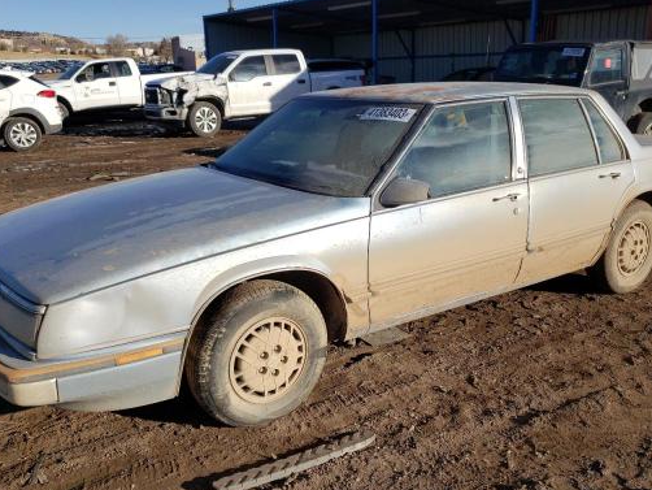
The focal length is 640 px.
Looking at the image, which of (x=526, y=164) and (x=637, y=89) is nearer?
(x=526, y=164)

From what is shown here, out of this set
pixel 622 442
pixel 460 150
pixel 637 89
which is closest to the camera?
pixel 622 442

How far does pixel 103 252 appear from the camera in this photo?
2870 mm

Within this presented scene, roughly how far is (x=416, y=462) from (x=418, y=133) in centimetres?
179

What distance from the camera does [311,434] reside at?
122 inches

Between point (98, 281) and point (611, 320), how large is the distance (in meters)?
3.48

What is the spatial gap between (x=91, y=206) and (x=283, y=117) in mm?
1460

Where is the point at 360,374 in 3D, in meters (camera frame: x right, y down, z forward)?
(0.20, 0.76, 3.71)

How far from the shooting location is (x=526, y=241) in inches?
159

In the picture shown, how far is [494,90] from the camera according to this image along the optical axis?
4.15 metres

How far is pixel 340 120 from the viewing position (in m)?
3.97

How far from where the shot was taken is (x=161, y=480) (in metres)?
2.78

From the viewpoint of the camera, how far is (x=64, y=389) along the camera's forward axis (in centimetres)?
263

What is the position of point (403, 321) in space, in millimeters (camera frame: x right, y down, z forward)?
(449, 445, 3683)

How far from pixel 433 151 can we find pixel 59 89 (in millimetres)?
16194

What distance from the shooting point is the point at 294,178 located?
369 centimetres

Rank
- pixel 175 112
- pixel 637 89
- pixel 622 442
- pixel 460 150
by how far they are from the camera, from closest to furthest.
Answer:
1. pixel 622 442
2. pixel 460 150
3. pixel 637 89
4. pixel 175 112

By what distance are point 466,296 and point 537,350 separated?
0.60 metres

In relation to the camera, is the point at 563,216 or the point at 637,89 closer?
the point at 563,216

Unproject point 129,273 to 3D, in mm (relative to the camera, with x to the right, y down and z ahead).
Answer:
(-838, 123, 2741)

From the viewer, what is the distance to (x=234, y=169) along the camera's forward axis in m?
4.08

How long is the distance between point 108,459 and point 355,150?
2.09 metres

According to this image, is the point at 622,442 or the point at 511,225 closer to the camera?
the point at 622,442
